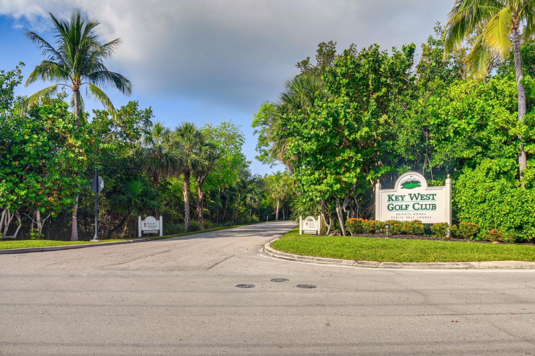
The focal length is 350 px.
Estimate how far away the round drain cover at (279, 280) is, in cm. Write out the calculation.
Opposite edges: (270, 280), (289, 280)
Real span ≈ 40.7 cm
Apparent span = 289 − 270 = 19 px
Depth = focal length × real span / apparent span = 350 × 40.7 / 19 = 749.7 cm
